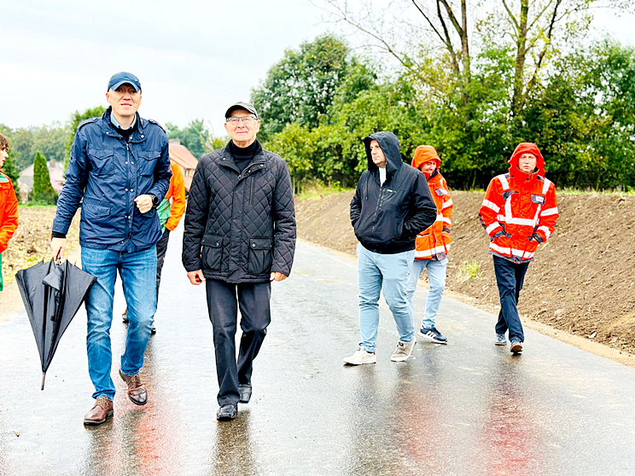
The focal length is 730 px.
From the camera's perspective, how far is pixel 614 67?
2653cm

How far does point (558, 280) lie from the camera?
35.1ft

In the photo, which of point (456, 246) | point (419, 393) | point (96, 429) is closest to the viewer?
point (96, 429)

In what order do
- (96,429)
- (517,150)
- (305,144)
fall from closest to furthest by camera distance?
(96,429) < (517,150) < (305,144)

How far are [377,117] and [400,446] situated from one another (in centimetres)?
2059

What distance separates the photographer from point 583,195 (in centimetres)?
1391

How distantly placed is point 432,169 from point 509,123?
49.6 feet

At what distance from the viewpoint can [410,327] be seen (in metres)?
6.88

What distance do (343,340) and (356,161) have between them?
26397 mm

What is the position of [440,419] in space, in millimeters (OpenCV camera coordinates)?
(879, 1293, 5223)

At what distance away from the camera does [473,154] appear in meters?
22.5

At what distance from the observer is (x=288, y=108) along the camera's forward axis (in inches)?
2010

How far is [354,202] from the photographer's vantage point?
6988 mm

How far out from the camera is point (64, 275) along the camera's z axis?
4.93 m

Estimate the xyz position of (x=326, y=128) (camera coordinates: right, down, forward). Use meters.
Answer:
(0.42, -5.15, 34.38)

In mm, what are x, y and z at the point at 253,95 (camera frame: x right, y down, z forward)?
(-4720, -10409, 53656)

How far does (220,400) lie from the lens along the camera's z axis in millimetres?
5137

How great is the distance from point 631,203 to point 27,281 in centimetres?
1013

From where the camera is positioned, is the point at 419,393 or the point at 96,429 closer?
the point at 96,429

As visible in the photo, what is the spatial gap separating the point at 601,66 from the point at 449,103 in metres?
5.73

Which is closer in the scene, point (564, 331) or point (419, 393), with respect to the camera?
point (419, 393)

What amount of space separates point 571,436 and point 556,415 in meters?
0.44

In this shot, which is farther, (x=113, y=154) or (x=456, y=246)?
(x=456, y=246)
